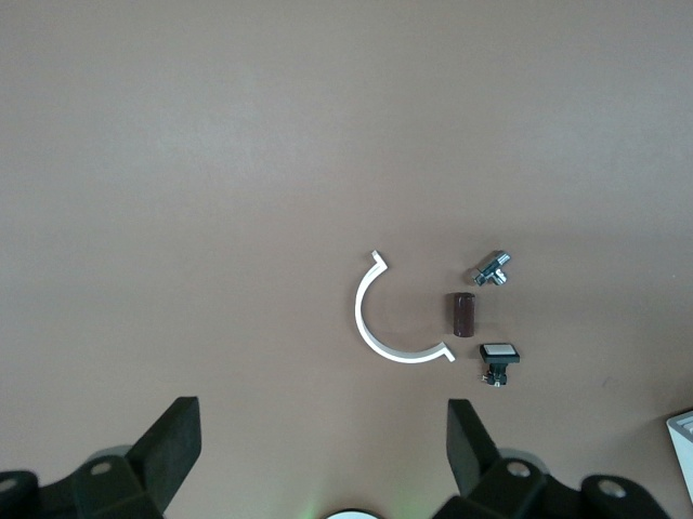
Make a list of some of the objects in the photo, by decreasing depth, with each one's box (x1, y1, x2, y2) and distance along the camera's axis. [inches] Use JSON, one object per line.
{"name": "dark brown cylinder", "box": [454, 293, 475, 337], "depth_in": 23.7}
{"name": "white curved plastic part", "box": [355, 251, 455, 363], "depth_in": 23.6}
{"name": "metal pipe tee fitting", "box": [472, 251, 511, 287], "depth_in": 23.4}

